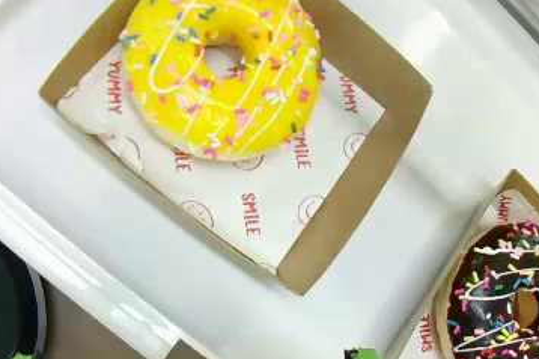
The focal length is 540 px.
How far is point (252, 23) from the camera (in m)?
0.235
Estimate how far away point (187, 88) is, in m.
0.225
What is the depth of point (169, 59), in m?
0.224
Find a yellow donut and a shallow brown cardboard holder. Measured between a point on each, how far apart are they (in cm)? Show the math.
Yellow donut: pixel (235, 116), depth ≈ 22.8 cm
Shallow brown cardboard holder: pixel (353, 46), depth ≈ 26.4 cm
Difference in the image plane ≈ 7.3 cm
Depth difference = 26.4 − 22.8 = 3.6 cm
Total distance = √(difference in the image plane² + depth difference²) = √(7.3² + 3.6²) = 8.1 cm
